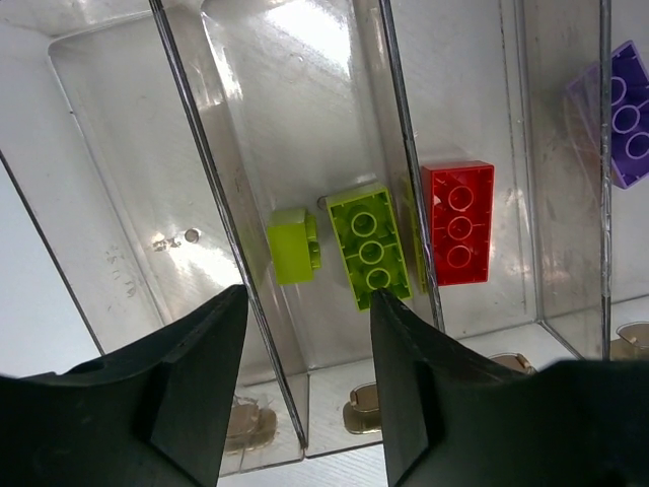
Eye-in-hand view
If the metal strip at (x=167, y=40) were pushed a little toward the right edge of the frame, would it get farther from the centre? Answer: No.
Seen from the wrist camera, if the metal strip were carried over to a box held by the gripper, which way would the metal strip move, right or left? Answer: Right.
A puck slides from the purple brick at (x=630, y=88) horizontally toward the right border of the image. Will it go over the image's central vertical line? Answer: No.
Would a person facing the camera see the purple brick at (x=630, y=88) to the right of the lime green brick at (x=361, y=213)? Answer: No.
